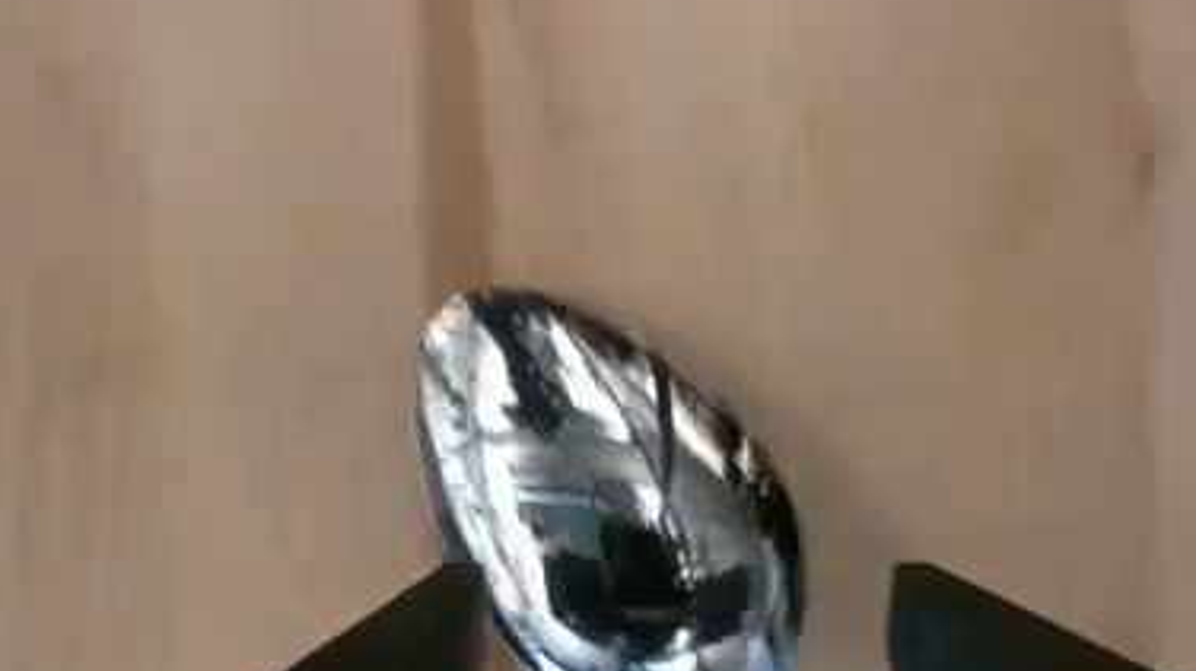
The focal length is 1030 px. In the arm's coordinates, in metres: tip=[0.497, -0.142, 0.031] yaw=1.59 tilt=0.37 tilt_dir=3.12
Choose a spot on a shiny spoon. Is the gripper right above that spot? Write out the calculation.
Shiny spoon: at (612, 519)
Spot straight below the gripper: (682, 584)
Offset right in the image ~ -0.009 m
Offset up in the image ~ 0.008 m
Image right, in the arm's axes = (cos(yaw), sin(yaw)) = (cos(1.59), sin(1.59)) = (-0.019, 1.000)
Image up, in the arm's axes = (-sin(yaw), cos(yaw)) = (-1.000, -0.019)
Move = offset right * image right + offset up * image up = -0.009 * (-0.019, 1.000) + 0.008 * (-1.000, -0.019) = (-0.008, -0.009) m
New position = tip + move = (0.497, -0.142) + (-0.008, -0.009) = (0.489, -0.151) m
Distance to move = sqrt((-0.008)**2 + (-0.009)**2) = 0.012 m
Lined up (within 0.02 m)? 0.012 < 0.02, so yes
